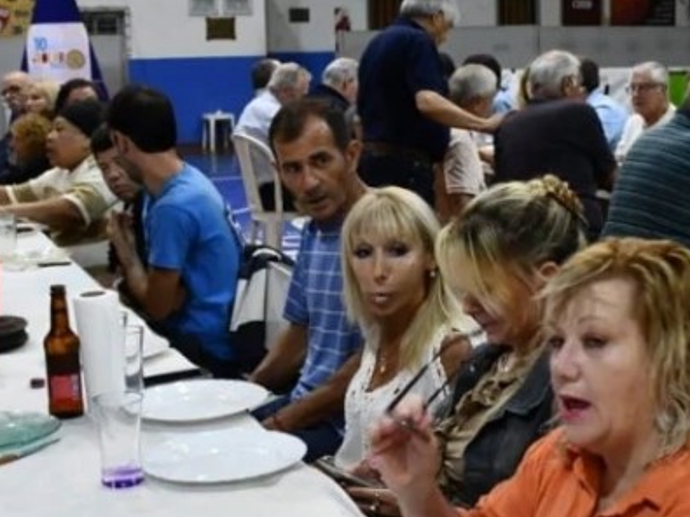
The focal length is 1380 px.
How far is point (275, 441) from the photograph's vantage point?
102 inches

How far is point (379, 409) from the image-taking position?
293 cm

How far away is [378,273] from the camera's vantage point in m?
2.94

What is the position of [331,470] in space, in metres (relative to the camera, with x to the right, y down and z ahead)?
(-0.03, 0.45, 2.94)

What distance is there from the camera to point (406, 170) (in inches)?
257

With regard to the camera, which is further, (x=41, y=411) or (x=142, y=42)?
(x=142, y=42)

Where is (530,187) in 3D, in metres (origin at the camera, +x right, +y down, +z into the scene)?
(0.35, -0.14, 2.61)

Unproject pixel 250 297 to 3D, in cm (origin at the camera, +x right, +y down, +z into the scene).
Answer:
(-27, 12, 414)

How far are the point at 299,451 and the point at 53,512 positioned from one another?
435mm

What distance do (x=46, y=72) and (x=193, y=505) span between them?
10.1 metres

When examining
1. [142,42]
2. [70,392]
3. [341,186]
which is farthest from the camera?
[142,42]

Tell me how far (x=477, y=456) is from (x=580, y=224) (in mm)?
482

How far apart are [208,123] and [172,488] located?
46.3 ft

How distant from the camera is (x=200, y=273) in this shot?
14.3 feet

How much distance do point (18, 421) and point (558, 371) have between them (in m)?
1.31

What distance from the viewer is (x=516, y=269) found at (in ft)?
8.11

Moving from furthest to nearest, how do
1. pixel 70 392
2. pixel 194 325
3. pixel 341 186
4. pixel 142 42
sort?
pixel 142 42 > pixel 194 325 > pixel 341 186 > pixel 70 392

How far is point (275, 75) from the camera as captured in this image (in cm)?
919

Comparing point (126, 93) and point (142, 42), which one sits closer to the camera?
point (126, 93)

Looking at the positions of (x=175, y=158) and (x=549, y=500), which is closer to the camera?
(x=549, y=500)

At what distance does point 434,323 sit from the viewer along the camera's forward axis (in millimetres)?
2940

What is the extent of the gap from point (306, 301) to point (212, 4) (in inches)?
544

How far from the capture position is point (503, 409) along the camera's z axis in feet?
8.07
